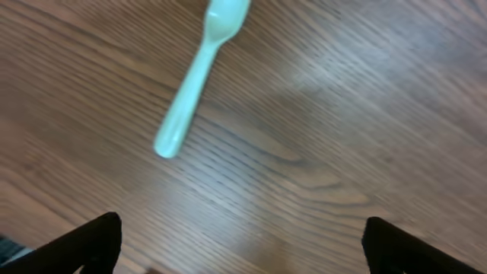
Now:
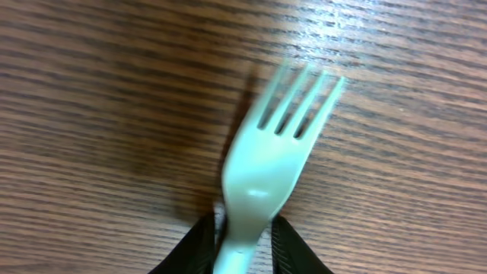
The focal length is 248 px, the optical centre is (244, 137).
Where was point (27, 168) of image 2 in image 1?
out of view
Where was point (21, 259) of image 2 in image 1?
[120, 42]
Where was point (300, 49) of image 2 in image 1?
out of view
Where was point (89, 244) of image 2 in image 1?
[156, 47]
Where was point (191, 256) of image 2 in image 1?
on the gripper
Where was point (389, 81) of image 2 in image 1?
[324, 15]
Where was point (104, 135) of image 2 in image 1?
out of view
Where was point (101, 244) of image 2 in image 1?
[162, 49]
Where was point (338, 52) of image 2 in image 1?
out of view
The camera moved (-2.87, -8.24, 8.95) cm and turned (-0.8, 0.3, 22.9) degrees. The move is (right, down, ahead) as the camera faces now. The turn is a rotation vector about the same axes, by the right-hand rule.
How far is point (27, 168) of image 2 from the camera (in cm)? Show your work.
Same point in image 1: out of view, so can't triangulate
Depth by eye ≈ 8.5 cm
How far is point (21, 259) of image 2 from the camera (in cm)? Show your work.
Same point in image 1: (120, 42)
Lens distortion: small
With the camera's turn undone = (120, 42) rotated by (0.8, -0.3, -22.9) degrees = (90, 94)
Disparity in y = 94 - 259 = -165 px
Pixels from centre = 94 - 137 = -43 px
Depth = (focal length · move down - pixels from centre · move ahead) / disparity = (248 · (-8.24) - (-43) · 8.95) / (-165) = (-2043.52 - (-384.85)) / (-165) = -1658.67 / (-165) = 10.1 cm
